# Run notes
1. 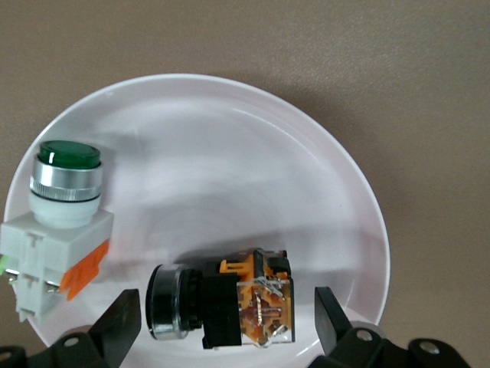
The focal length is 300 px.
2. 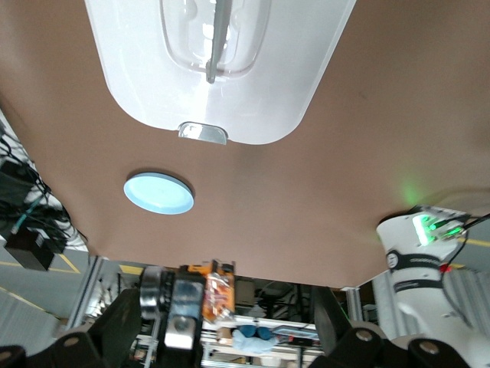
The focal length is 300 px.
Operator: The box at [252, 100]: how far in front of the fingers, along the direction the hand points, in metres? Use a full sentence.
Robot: The box at [252, 100] lies ahead of the gripper tips, along the gripper axis, by 0.197 m.
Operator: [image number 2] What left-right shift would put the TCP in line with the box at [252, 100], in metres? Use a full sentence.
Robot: Taken left-right from the claw, the box at [252, 100] is located 0.019 m right.
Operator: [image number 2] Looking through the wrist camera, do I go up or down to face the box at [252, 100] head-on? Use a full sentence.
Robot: Seen from the hand camera, aiming at the box at [252, 100] calls for a shift up.
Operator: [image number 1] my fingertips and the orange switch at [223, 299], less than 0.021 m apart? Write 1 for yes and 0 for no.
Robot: 0
